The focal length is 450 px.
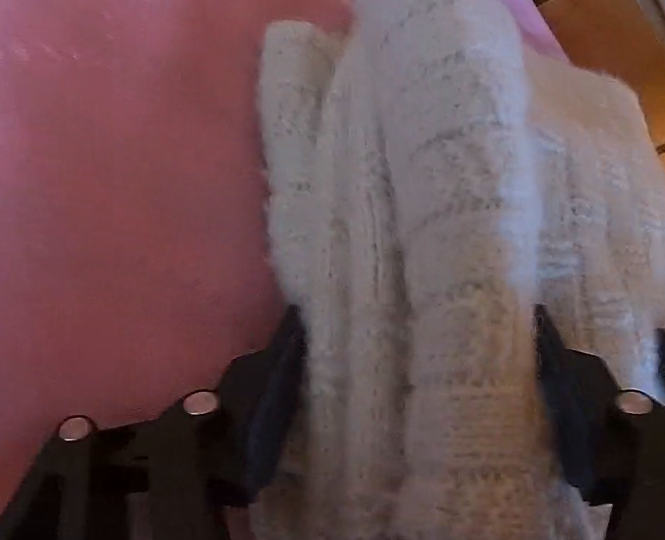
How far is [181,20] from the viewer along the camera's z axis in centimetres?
11.6

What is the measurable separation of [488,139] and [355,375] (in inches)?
2.46

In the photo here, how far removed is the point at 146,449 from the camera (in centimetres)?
7.4

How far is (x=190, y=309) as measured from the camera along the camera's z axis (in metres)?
0.103

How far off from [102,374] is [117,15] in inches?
3.64

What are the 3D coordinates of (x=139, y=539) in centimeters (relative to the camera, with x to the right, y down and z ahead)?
(-4.5, 6.0, 8.1)

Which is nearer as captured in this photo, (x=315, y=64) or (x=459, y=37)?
(x=459, y=37)

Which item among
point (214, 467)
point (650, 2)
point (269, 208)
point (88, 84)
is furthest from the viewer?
point (650, 2)

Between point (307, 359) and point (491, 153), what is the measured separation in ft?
0.212

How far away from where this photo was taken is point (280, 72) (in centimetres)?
13.1

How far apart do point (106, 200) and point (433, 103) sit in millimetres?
82

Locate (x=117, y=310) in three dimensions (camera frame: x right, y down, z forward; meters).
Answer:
(-0.048, 0.010, 0.092)

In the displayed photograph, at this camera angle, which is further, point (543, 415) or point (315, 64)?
point (315, 64)

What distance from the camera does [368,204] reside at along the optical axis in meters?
0.110

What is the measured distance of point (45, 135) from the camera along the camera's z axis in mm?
87

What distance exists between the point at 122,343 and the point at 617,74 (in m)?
0.592

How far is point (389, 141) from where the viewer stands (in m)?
0.110

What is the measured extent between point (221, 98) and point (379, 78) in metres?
0.046

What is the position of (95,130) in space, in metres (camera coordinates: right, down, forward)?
(-0.059, -0.031, 0.096)

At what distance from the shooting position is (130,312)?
0.307 ft

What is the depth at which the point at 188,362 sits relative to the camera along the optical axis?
0.327ft

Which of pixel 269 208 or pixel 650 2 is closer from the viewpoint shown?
pixel 269 208

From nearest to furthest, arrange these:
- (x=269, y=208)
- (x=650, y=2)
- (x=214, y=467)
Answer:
(x=214, y=467) < (x=269, y=208) < (x=650, y=2)
